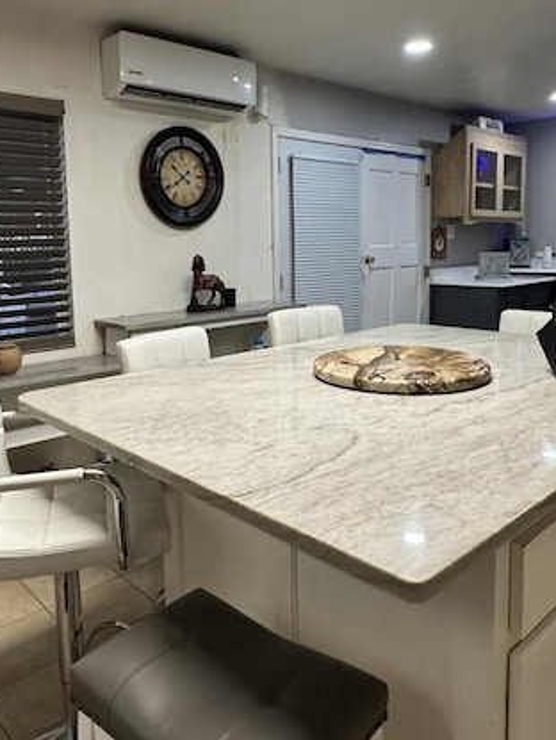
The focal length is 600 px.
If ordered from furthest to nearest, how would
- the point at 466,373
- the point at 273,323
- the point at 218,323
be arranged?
the point at 218,323, the point at 273,323, the point at 466,373

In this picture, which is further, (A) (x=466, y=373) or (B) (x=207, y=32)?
(B) (x=207, y=32)

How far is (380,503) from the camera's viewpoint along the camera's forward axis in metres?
0.91

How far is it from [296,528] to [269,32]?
3.08m

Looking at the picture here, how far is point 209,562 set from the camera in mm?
1435

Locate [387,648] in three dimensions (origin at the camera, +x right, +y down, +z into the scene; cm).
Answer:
(19, 48, 113)

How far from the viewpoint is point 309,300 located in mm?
4328

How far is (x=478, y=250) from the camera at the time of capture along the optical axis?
5.99m

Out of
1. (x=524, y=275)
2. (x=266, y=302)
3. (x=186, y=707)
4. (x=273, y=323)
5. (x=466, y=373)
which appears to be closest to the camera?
(x=186, y=707)

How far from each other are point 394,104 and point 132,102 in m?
2.46

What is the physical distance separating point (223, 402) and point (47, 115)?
2135 millimetres

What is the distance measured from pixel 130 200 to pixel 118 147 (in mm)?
292

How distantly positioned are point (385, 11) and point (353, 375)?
6.99 ft

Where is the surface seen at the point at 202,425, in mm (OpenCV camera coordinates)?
(-167, 108, 1311)

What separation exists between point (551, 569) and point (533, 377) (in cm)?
76

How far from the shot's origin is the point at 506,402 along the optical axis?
1.47 meters

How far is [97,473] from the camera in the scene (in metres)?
1.20

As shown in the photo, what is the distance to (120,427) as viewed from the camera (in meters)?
1.31

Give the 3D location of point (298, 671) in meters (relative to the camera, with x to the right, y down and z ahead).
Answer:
(0.03, 0.45, 0.98)

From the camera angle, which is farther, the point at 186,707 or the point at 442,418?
the point at 442,418

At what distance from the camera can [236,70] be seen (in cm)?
329

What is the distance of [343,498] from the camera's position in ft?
3.02
